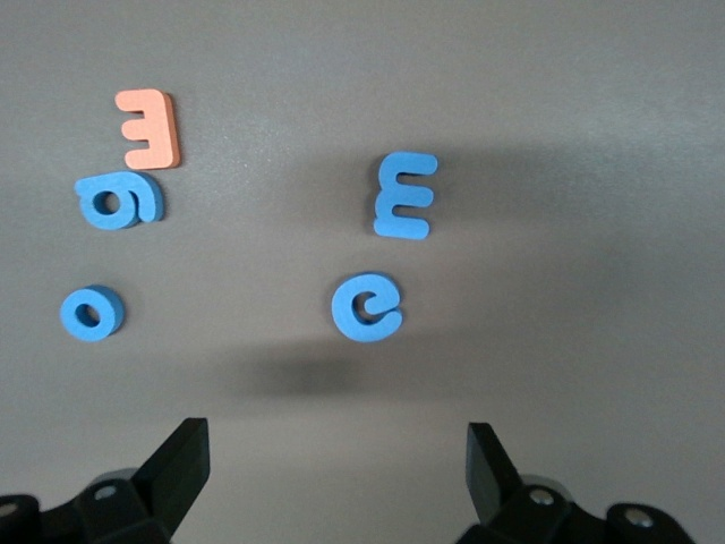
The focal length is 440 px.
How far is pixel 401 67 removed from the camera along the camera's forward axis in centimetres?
18.3

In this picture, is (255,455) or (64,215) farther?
(255,455)

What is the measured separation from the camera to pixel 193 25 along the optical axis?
0.178 m

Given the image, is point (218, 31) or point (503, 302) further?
point (503, 302)

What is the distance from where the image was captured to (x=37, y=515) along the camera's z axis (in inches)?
4.05

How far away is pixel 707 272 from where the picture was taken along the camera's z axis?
204mm

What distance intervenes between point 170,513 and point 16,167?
164 mm

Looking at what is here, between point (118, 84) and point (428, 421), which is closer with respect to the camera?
point (118, 84)

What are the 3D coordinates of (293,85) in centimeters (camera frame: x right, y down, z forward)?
(-3.0, -8.0, 18.3)

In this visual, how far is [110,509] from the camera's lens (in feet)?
0.326

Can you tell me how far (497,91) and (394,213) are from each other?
0.221ft

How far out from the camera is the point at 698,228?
7.83 inches

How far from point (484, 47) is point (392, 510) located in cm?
22.5

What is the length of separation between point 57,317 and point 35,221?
45 millimetres

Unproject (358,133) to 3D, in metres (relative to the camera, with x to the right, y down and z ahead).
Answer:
(-0.003, -0.062, 0.188)

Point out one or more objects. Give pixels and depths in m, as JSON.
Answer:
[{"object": "light blue foam letters", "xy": [367, 307], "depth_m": 0.200}]

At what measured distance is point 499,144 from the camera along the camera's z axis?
190 millimetres

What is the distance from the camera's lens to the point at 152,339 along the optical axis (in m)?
0.206
